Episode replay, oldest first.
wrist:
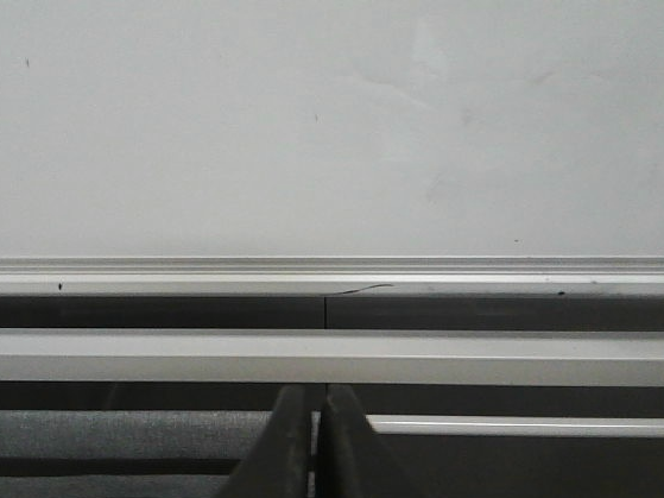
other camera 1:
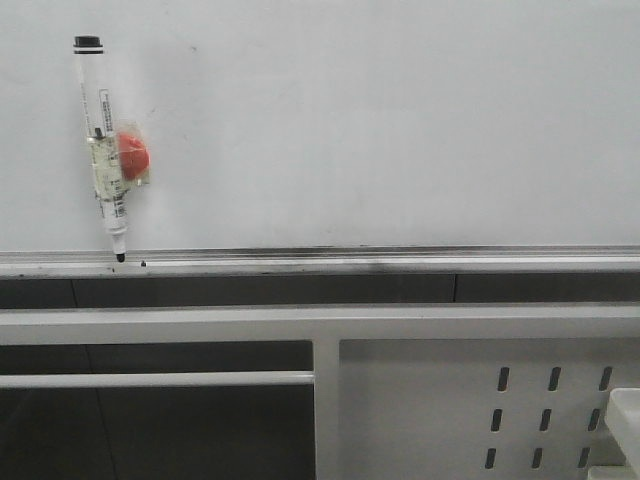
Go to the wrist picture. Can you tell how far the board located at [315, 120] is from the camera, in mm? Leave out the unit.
225

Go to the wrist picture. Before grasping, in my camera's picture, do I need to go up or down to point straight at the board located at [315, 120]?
up

